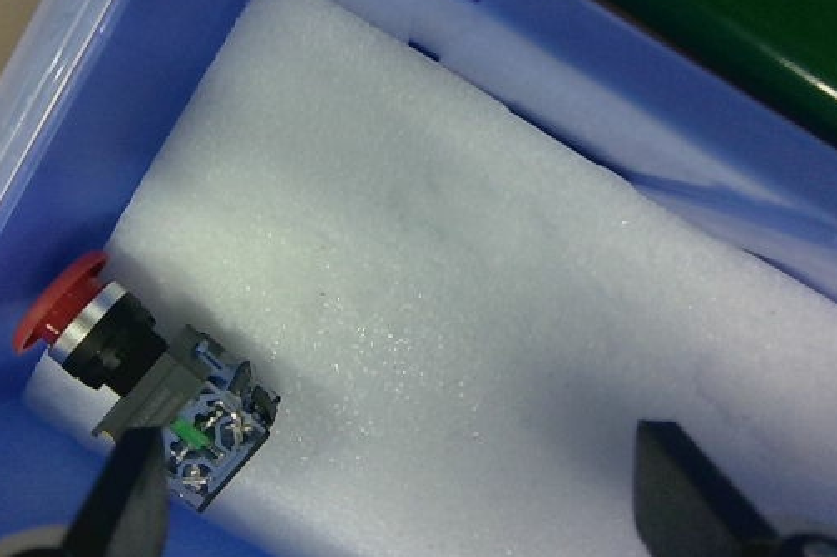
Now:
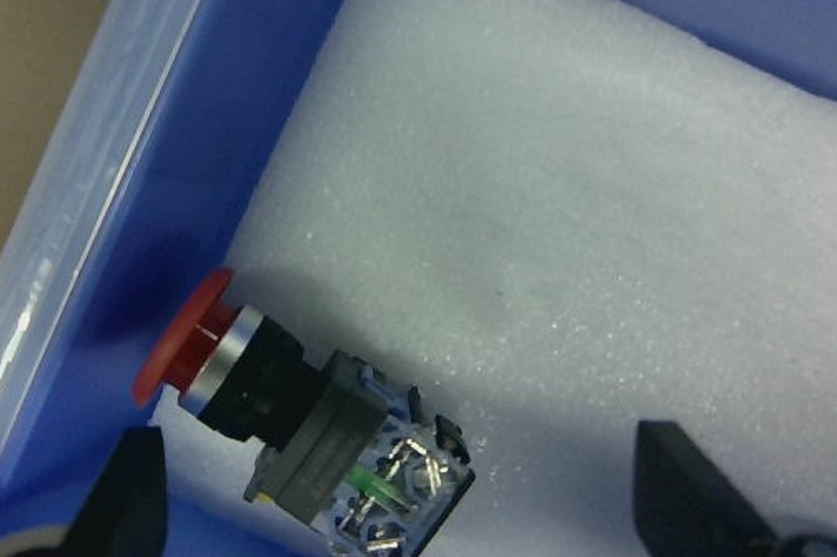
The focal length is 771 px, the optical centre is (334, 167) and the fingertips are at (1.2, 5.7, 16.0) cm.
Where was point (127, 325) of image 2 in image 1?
[17, 287]
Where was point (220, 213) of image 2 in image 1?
[107, 204]
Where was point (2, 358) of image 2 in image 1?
out of view
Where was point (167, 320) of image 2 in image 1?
[44, 287]
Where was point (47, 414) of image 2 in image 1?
out of view
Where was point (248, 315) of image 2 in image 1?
[112, 290]
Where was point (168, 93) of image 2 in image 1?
[60, 110]
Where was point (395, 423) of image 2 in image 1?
[212, 389]
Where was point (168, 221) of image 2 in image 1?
[60, 208]
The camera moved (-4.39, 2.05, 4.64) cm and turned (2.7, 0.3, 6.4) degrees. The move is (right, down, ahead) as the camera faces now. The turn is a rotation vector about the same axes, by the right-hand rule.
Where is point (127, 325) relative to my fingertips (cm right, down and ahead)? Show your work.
In image 1: (17, 287)
Lens distortion: small
Without the rotation = (17, 287) rotated by (-2.7, -0.3, -6.4) degrees = (27, 360)
Shift in x = 27 - 127 = -100 px
Pixels from centre = 27 - 334 = -307 px
Depth = (focal length * move right - pixels from centre * move ahead) / shift = (771 * (-4.39) - (-307) * 4.64) / (-100) = (-3384.69 - (-1424.48)) / (-100) = -1960.21 / (-100) = 19.6 cm
Right of the camera = (x - centre x) * depth / focal length = (127 - 334) * 19.6 / 771 = -5.3 cm
Down from the camera = (y - centre y) * depth / focal length = (325 - 167) * 19.6 / 771 = 4.0 cm
Offset = (right, down, depth) - fingertips = (-5.3, 4.0, 19.6) - (1.2, 5.7, 16.0) = (-6.5, -1.7, 3.6) cm
If I closed now, would that point be between the fingertips? no
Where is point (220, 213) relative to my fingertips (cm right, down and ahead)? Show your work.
In image 1: (107, 204)
Lens distortion: small
Without the rotation = (107, 204) rotated by (-2.7, -0.3, -6.4) degrees = (109, 266)
Shift in x = 109 - 220 = -111 px
Pixels from centre = 109 - 334 = -225 px
Depth = (focal length * move right - pixels from centre * move ahead) / shift = (771 * (-4.39) - (-225) * 4.64) / (-111) = (-3384.69 - (-1044)) / (-111) = -2340.69 / (-111) = 21.1 cm
Right of the camera = (x - centre x) * depth / focal length = (220 - 334) * 21.1 / 771 = -3.1 cm
Down from the camera = (y - centre y) * depth / focal length = (213 - 167) * 21.1 / 771 = 1.3 cm
Offset = (right, down, depth) - fingertips = (-3.1, 1.3, 21.1) - (1.2, 5.7, 16.0) = (-4.3, -4.4, 5.1) cm
If I closed now, would that point be between the fingertips? no
